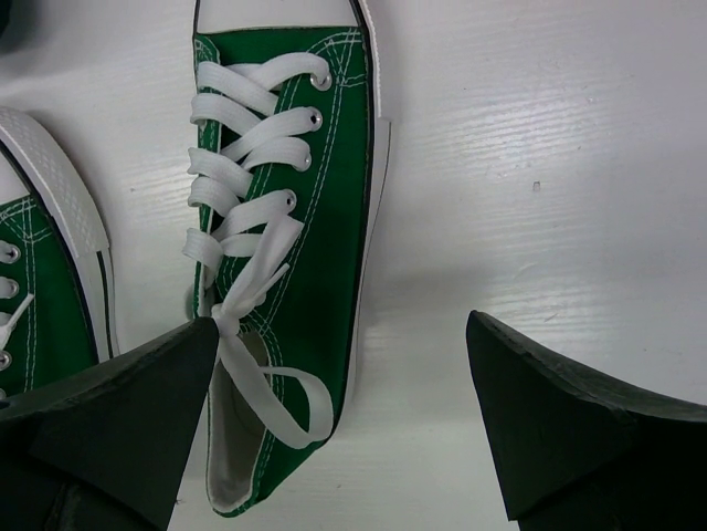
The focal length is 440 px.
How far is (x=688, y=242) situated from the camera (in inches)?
8.02

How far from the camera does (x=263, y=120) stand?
0.559 feet

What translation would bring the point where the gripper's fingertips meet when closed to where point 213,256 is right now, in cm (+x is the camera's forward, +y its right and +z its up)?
(1.0, -4.6, 2.4)

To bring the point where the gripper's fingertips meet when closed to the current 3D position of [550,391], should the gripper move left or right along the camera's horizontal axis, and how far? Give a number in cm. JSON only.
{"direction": "right", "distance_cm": 4.4}

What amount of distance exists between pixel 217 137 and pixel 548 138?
15.0cm

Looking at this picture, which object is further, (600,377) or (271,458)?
(271,458)

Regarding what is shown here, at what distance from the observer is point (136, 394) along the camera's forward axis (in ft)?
0.312

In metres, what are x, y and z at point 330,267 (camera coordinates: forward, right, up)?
(0.196, -0.011, 0.001)

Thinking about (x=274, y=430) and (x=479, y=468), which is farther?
(x=479, y=468)

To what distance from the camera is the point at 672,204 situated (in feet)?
0.662

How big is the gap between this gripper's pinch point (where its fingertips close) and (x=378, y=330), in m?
0.091

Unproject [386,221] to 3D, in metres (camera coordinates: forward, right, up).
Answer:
(0.225, 0.016, 0.024)

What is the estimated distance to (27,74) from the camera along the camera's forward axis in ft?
0.792

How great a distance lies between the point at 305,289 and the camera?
7.56 inches

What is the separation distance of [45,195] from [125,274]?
58 millimetres

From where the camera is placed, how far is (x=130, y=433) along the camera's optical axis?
3.66 inches

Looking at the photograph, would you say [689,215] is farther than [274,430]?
Yes

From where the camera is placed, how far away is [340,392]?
0.217 metres

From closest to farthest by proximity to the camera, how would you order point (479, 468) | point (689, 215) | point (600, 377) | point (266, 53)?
point (600, 377) < point (266, 53) < point (689, 215) < point (479, 468)

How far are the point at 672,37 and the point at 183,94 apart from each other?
0.233 metres

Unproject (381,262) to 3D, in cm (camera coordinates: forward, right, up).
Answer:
(23.0, 1.4, 0.3)

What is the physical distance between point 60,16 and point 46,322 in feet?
0.535

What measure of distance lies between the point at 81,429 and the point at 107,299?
0.204 meters

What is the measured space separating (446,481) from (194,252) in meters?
0.192

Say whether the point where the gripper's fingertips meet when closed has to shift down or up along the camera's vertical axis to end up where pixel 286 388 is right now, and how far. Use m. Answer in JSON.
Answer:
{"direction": "down", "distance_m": 0.035}

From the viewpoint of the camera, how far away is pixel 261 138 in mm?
170

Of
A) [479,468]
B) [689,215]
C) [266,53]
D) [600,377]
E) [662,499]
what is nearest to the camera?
[662,499]
